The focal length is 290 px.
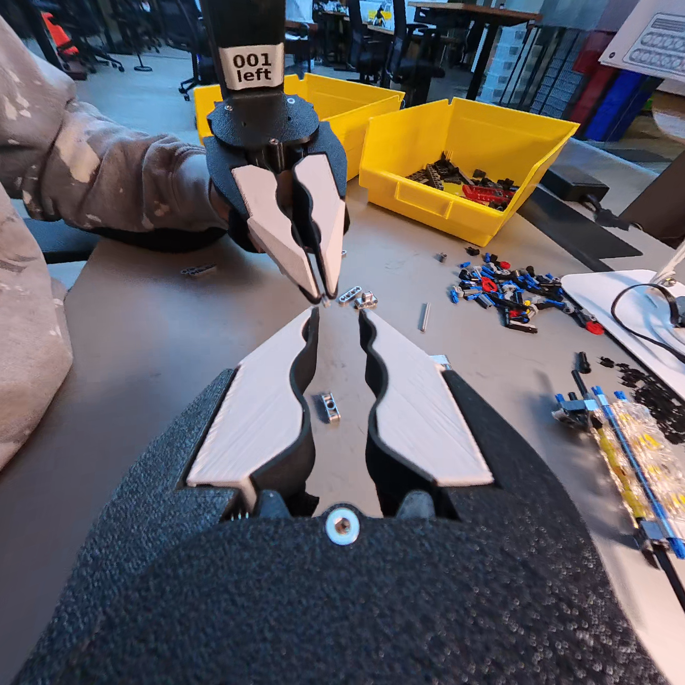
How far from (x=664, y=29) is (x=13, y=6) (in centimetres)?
573.7

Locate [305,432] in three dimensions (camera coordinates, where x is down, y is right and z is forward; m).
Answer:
(0.023, -0.010, 0.074)

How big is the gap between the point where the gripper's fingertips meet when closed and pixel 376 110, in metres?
0.460

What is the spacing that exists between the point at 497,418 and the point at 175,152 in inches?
14.38

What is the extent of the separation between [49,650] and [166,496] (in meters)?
0.023

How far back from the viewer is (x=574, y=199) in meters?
0.510

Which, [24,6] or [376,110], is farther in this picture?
[24,6]

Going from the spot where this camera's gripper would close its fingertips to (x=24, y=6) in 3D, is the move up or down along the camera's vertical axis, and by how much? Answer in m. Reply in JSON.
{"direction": "up", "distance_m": 3.488}

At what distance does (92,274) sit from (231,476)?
1.076 feet

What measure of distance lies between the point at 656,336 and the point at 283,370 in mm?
379

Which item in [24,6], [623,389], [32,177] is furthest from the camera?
[24,6]

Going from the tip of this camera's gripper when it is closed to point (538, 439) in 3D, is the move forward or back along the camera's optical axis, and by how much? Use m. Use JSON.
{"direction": "forward", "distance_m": 0.054}

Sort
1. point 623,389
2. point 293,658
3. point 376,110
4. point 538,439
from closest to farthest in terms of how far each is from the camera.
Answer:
point 293,658 → point 538,439 → point 623,389 → point 376,110

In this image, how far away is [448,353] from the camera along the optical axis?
254mm

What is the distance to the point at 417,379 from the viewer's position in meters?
0.092

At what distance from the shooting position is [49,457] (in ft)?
0.569

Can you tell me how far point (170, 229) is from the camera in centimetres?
33.7

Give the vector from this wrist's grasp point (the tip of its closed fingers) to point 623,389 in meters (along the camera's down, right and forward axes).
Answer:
(0.054, 0.237, 0.090)

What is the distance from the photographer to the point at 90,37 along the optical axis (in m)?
3.998

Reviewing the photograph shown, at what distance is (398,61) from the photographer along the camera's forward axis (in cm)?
267.5

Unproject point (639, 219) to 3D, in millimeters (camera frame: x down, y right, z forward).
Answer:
(-717, 1738, 1681)

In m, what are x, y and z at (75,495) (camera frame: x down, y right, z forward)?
(0.086, -0.151, 0.162)

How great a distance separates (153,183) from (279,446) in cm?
34.5

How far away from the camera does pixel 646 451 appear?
0.163 m

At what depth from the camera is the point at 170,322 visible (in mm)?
252

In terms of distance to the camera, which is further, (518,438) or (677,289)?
(677,289)

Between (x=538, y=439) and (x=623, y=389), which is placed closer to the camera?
(x=538, y=439)
